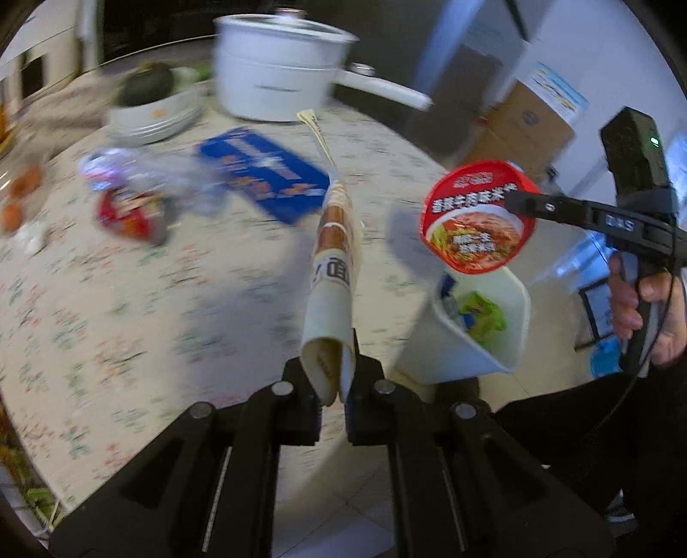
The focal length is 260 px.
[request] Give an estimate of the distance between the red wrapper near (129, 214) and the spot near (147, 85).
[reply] distance from the red wrapper near (129, 214) to the spot near (147, 85) is roughly 20.9 centimeters
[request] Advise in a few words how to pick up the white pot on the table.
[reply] Grip its long side handle
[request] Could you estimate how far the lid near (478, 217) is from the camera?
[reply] The camera sees the lid near (478, 217) at a depth of 22.0 centimeters.
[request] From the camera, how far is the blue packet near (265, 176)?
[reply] Along the camera's viewing axis, the blue packet near (265, 176) is 27.1 centimeters out.
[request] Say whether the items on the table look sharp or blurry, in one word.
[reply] Blurry
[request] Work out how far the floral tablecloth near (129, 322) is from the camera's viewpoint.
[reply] The floral tablecloth near (129, 322) lies at roughly 17.5 centimeters from the camera.
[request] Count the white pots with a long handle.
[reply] One pot
